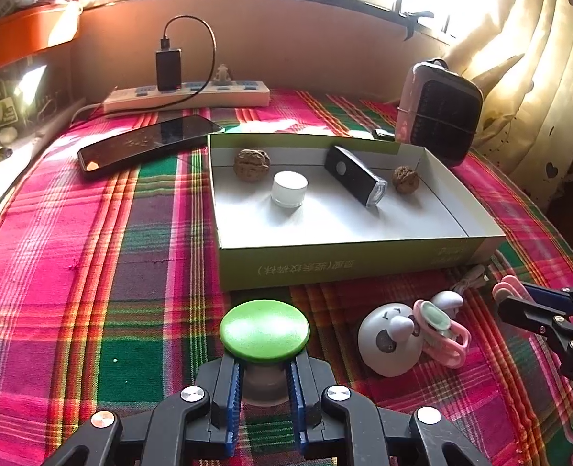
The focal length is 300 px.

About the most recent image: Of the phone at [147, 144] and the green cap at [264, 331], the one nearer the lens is the green cap.
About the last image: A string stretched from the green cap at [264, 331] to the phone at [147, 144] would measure 0.254 m.
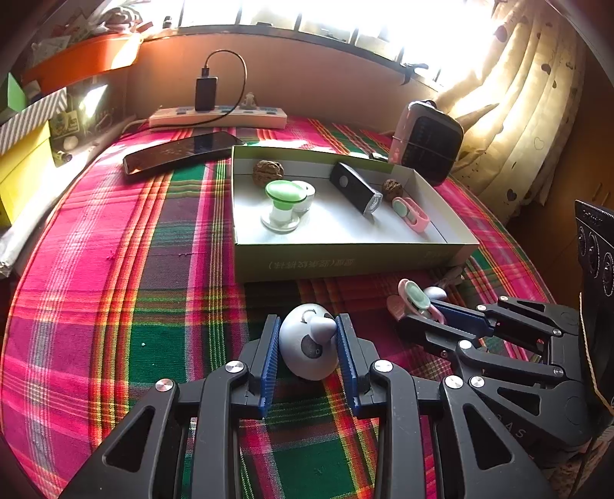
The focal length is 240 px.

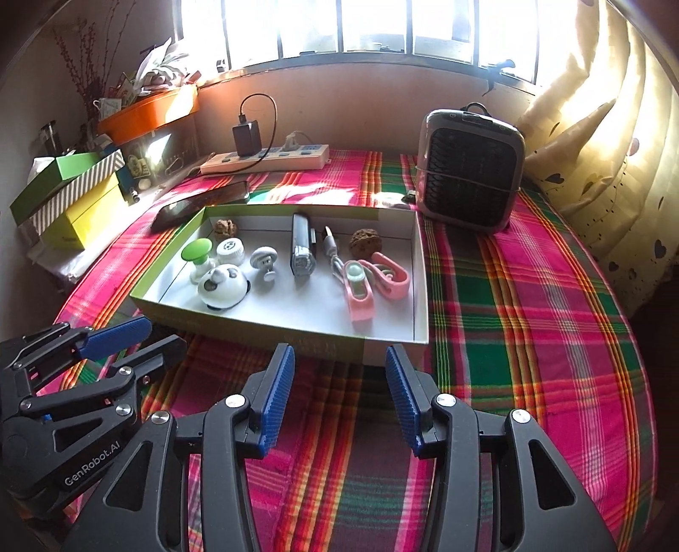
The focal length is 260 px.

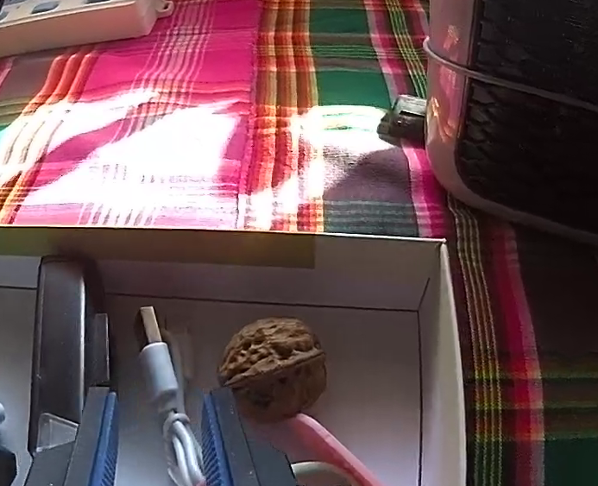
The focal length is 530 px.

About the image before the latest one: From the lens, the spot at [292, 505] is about 0.108 m away.
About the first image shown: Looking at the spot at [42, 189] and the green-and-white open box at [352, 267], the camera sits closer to the green-and-white open box at [352, 267].
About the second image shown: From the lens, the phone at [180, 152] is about 0.236 m away.
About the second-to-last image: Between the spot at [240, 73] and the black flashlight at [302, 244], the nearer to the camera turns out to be the black flashlight at [302, 244].
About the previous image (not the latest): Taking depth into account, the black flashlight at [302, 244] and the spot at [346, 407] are 0.136 m apart.
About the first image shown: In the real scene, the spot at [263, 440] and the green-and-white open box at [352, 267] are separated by 0.112 m, point to point.
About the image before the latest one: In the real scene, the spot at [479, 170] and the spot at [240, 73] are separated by 0.579 m, point to point.
